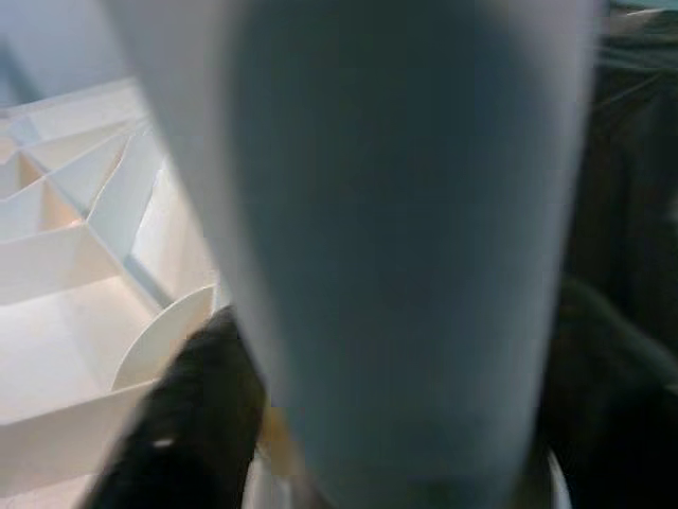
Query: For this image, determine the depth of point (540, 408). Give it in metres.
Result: 0.063 m
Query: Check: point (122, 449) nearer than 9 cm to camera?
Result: yes
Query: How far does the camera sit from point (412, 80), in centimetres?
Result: 4.6 cm
